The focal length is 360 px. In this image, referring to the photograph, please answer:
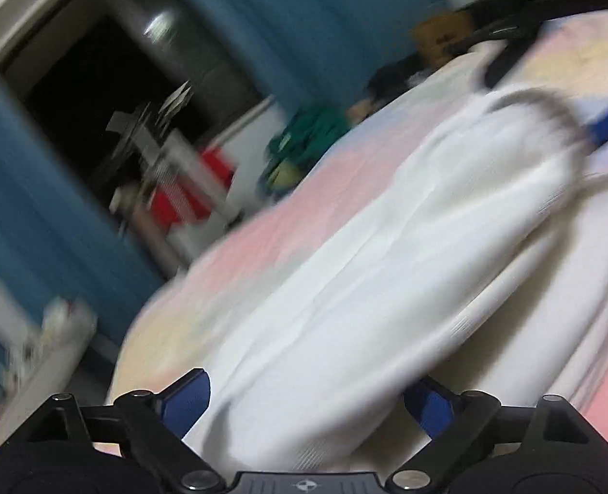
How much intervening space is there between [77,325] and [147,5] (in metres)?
1.897

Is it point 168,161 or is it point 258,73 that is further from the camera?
point 258,73

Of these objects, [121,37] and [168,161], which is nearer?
[168,161]

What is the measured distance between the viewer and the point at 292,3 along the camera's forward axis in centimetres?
156.1

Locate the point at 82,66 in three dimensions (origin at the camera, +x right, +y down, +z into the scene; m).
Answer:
(-1.420, -1.226, 1.789)

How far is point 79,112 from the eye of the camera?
1.899 m

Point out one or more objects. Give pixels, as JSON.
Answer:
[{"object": "garment", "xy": [400, 261]}]

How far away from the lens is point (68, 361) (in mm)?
1332

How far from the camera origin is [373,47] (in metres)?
1.702

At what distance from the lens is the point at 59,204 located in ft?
5.625

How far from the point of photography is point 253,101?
1.875 meters

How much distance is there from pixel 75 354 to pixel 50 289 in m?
0.635

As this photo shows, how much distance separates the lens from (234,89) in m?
1.921

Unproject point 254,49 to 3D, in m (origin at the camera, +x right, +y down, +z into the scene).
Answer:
(-0.245, -1.010, 1.611)

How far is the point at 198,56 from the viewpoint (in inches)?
72.24

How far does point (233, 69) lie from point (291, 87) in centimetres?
44.7

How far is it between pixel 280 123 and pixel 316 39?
50.3cm
